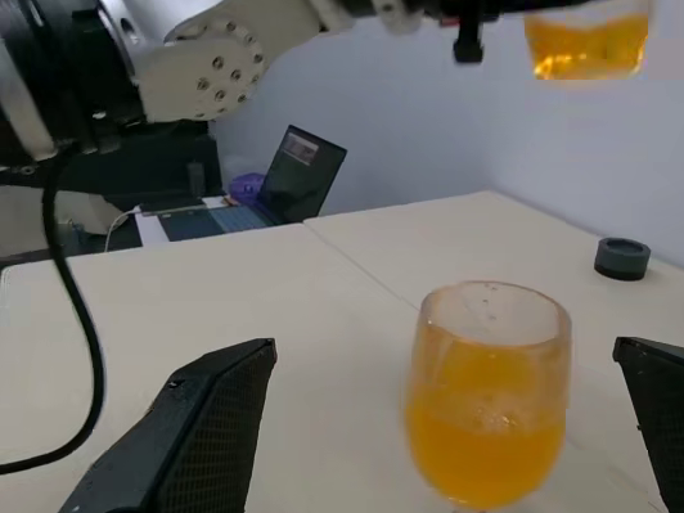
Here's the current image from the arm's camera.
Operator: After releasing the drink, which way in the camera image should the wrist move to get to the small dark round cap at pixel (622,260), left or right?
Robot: Right
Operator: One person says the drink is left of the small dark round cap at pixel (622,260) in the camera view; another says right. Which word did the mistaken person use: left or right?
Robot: Right
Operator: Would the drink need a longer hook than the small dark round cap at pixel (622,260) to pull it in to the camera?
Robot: No
